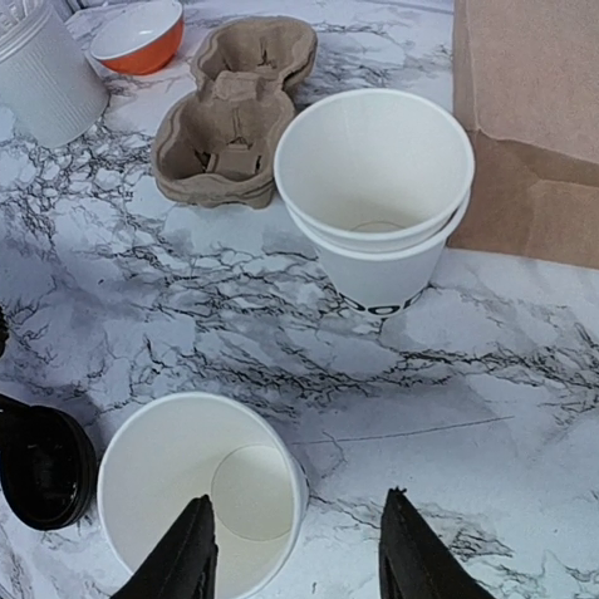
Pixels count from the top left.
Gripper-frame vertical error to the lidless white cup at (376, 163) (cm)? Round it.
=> up 5 centimeters
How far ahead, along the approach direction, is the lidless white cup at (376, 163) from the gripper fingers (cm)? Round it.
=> around 18 centimeters
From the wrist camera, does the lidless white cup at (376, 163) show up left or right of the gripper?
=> right
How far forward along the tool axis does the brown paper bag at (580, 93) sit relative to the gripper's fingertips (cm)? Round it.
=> around 16 centimeters
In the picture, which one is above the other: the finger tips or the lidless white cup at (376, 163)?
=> the lidless white cup at (376, 163)
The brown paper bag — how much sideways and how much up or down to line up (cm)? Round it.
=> right 17 centimeters / up 11 centimeters
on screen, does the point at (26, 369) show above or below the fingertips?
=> above
